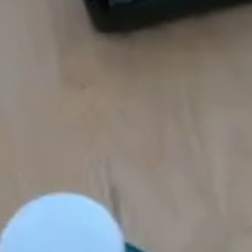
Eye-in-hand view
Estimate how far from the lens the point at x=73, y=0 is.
About 252 mm.
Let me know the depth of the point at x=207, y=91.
About 222 mm.
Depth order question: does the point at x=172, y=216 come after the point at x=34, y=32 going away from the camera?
No.
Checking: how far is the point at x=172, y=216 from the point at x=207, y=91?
About 53 mm.
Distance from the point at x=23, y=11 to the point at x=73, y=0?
About 23 mm.
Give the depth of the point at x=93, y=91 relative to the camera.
About 226 mm.
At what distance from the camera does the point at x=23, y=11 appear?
About 251 mm.
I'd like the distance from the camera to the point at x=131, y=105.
About 221 mm.
